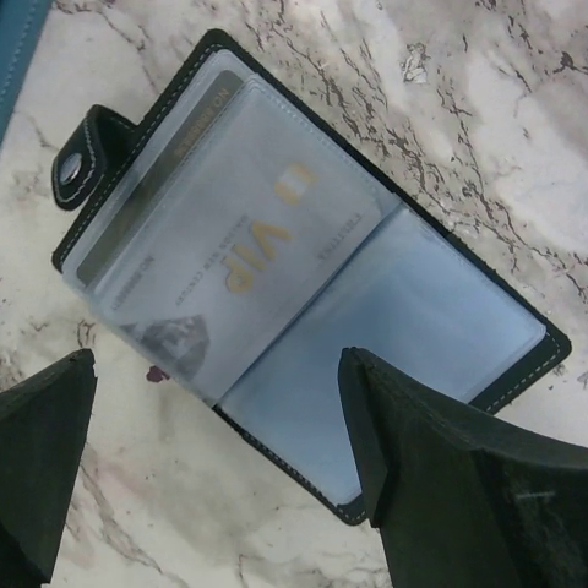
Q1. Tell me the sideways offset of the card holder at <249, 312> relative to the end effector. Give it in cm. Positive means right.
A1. 1.0

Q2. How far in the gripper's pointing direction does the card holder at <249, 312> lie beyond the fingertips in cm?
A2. 1.8

